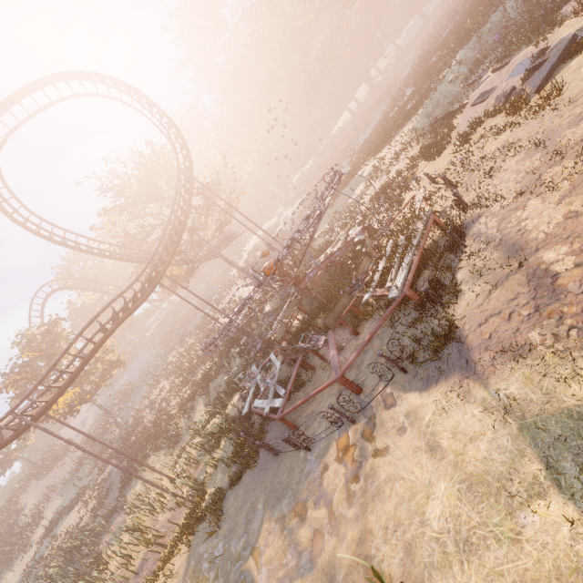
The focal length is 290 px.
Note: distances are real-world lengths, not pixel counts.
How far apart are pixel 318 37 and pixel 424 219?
66.5 m

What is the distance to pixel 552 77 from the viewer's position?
10578mm

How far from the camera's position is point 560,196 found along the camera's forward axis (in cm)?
650

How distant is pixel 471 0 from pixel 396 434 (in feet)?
166

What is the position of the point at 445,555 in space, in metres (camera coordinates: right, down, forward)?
(2.29, 3.91, 4.32)

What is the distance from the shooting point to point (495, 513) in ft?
13.6

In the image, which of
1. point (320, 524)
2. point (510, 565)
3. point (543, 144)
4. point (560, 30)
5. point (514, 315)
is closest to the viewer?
point (510, 565)

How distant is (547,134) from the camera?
8.30 m

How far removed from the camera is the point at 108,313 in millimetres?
63594

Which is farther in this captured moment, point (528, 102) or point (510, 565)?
point (528, 102)

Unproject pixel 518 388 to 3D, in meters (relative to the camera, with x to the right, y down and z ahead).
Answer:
(3.76, 1.61, 4.82)

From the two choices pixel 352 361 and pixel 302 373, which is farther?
pixel 302 373

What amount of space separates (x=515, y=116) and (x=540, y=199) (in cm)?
654

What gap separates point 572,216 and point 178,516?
63.8 ft

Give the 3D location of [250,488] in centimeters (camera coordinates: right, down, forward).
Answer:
(-146, 712, 1052)

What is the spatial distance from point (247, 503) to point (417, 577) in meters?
7.28

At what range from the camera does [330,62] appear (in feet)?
177

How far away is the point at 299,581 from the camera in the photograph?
248 inches

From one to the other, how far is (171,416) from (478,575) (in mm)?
29686

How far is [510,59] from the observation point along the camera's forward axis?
1508cm

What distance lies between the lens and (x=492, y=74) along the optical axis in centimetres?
1625

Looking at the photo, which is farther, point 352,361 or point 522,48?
point 522,48

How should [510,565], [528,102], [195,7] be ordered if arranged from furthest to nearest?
[195,7], [528,102], [510,565]
